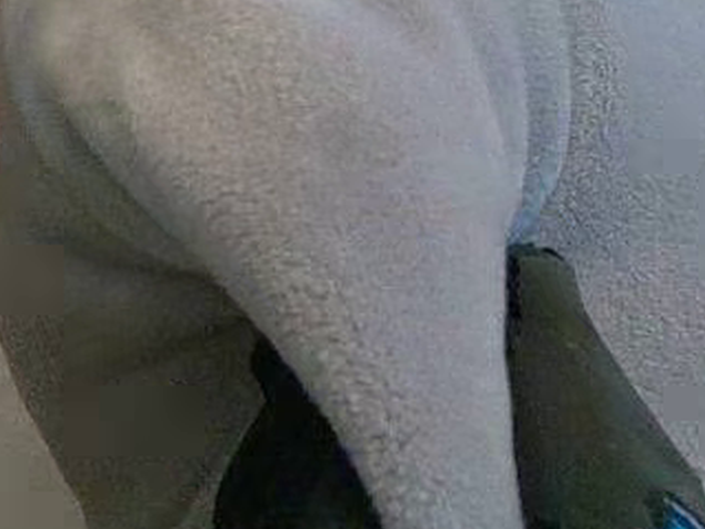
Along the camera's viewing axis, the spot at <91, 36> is 7.8cm out.
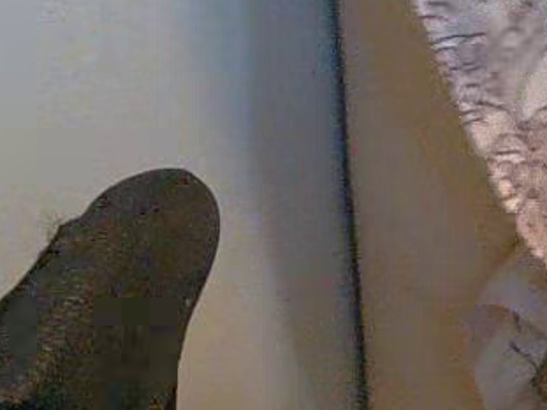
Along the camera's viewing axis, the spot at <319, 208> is 50.2cm out.
